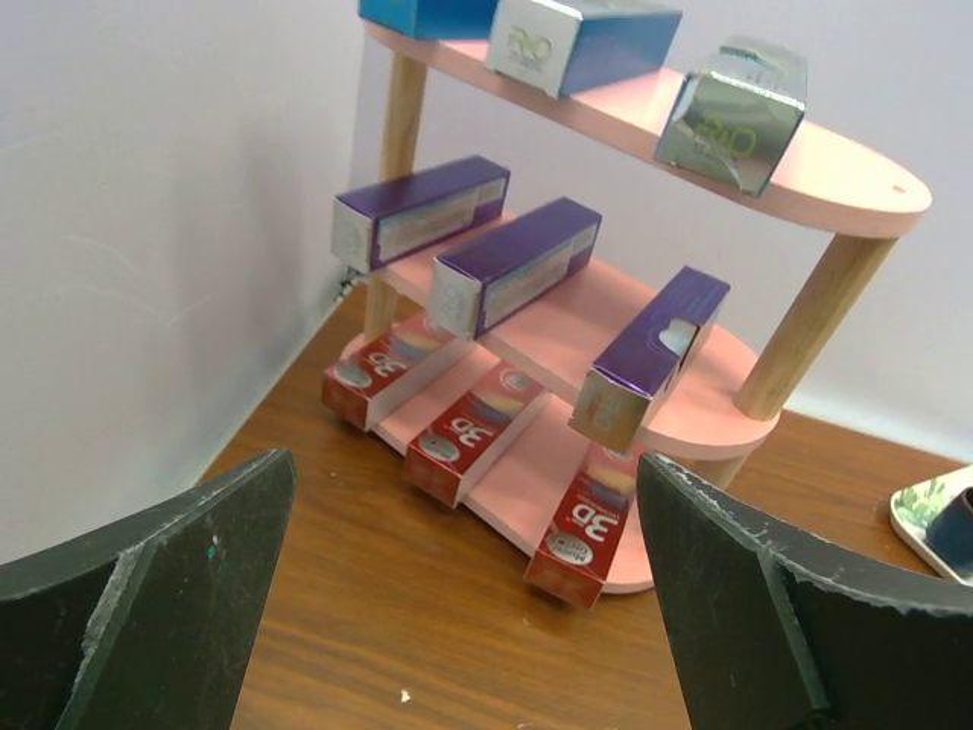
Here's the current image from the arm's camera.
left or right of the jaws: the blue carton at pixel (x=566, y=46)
right
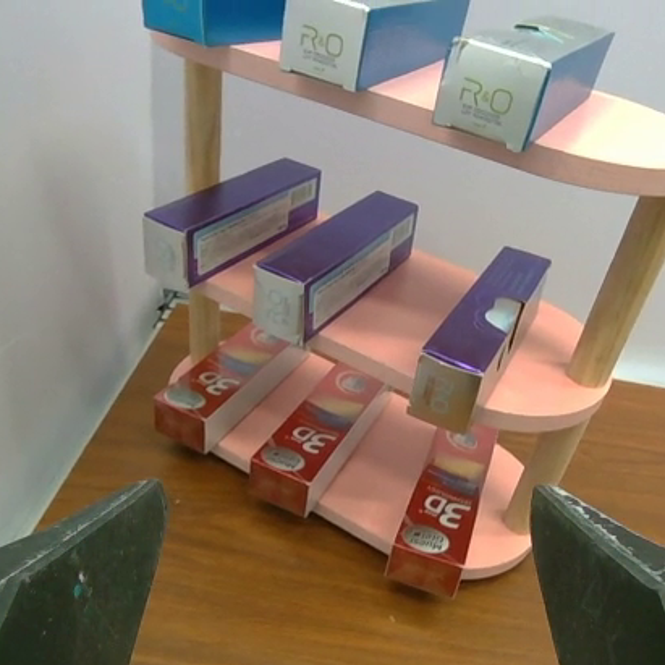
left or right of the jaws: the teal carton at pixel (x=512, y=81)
right
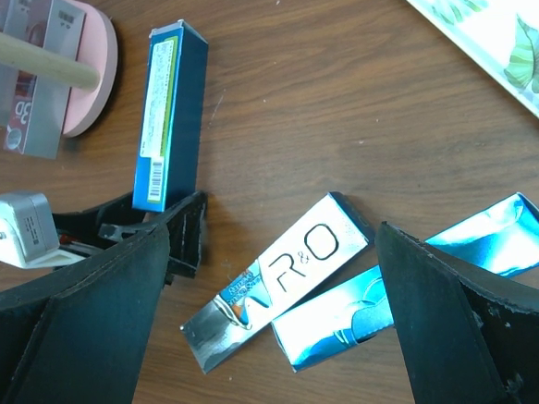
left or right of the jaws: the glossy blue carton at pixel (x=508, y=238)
right
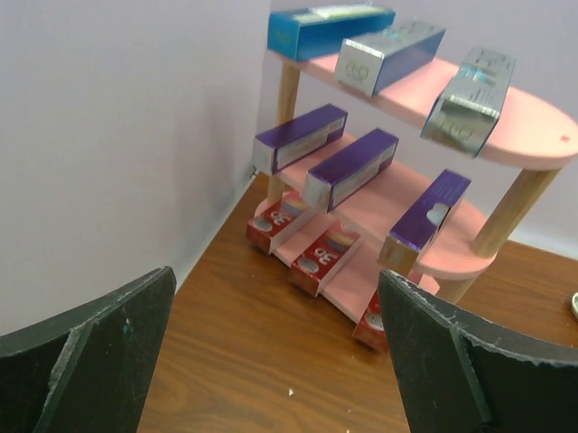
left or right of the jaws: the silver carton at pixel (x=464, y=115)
right
